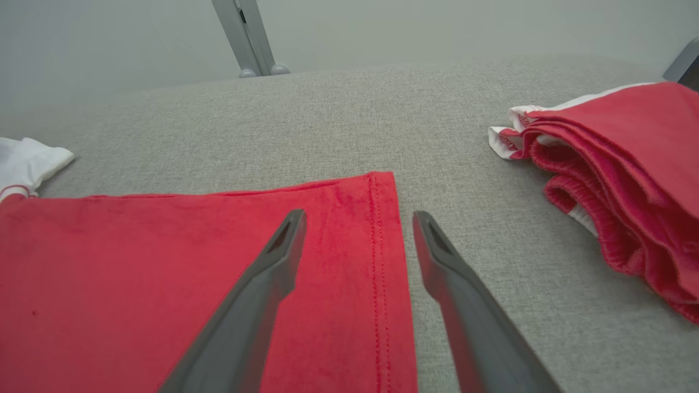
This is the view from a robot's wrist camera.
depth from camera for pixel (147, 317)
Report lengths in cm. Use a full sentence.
The depth of pixel (147, 317) is 13.7 cm.

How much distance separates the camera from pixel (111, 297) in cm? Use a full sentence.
From where the picture was taken, pixel (111, 297) is about 14.4 cm away.

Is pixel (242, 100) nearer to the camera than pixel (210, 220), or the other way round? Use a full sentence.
For pixel (210, 220) versus pixel (242, 100), closer to the camera is pixel (210, 220).

